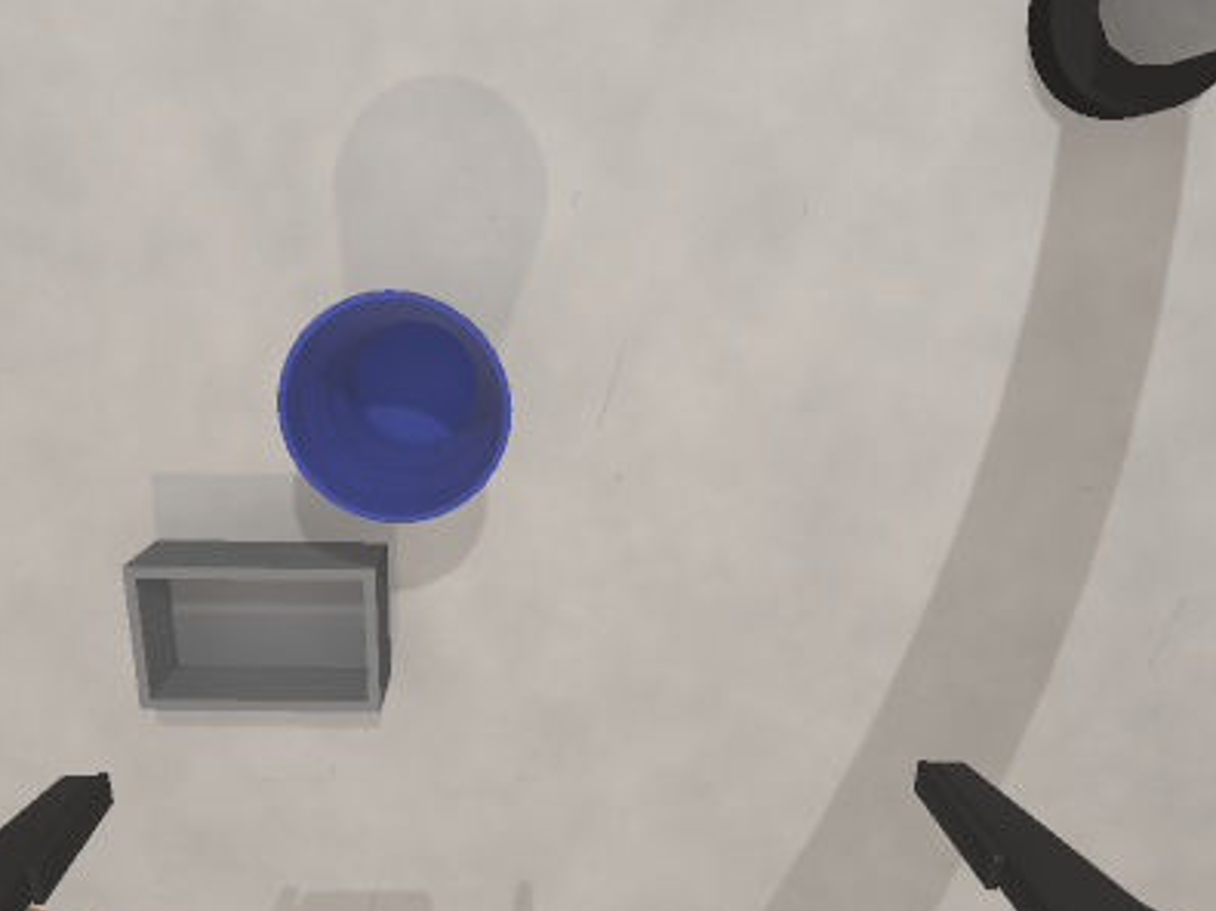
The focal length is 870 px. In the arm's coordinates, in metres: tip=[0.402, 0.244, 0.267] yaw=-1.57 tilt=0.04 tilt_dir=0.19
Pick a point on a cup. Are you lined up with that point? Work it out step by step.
Cup: at (395, 407)
Going straight down, the gripper lands at: (511, 387)
Error right in the image ~ -0.056 m
Error up in the image ~ -0.009 m
Image right, in the arm's axes = (cos(yaw), sin(yaw)) = (cos(-1.57), sin(-1.57)) = (0.001, -1.000)
Image up, in the arm's axes = (-sin(yaw), cos(yaw)) = (1.000, 0.001)
Move = error right * image right + error up * image up = -0.056 * (0.001, -1.000) + (-0.009) * (1.000, 0.001) = (-0.009, 0.056) m
Target = tip + move = (0.402, 0.244) + (-0.009, 0.056) = (0.393, 0.300) m
Length of the move = sqrt((-0.009)**2 + 0.056**2) = 0.057 m
Lined up (within 0.02 m)? 0.057 >= 0.02, so no
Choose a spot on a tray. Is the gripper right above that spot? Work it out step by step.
Tray: at (260, 626)
Going straight down, the gripper lands at: (511, 387)
Error right in the image ~ -0.133 m
Error up in the image ~ -0.124 m
Image right, in the arm's axes = (cos(yaw), sin(yaw)) = (cos(-1.57), sin(-1.57)) = (0.001, -1.000)
Image up, in the arm's axes = (-sin(yaw), cos(yaw)) = (1.000, 0.001)
Move = error right * image right + error up * image up = -0.133 * (0.001, -1.000) + (-0.124) * (1.000, 0.001) = (-0.124, 0.133) m
Target = tip + move = (0.402, 0.244) + (-0.124, 0.133) = (0.278, 0.377) m
Length of the move = sqrt((-0.124)**2 + 0.133**2) = 0.182 m
Lined up (within 0.02 m)? 0.182 >= 0.02, so no
